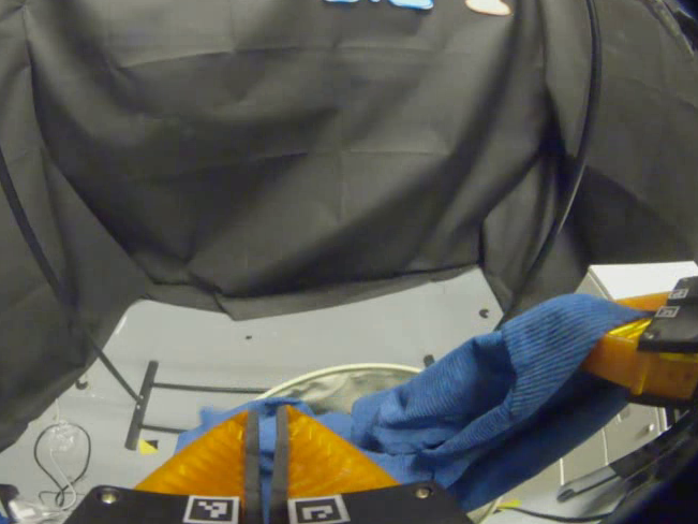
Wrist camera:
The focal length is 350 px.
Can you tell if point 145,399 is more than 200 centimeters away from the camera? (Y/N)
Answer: N.
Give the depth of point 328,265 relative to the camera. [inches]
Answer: 51
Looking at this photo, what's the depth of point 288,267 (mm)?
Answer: 1227
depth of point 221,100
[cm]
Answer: 78
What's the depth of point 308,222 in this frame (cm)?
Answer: 115
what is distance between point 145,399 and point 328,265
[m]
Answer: 0.87
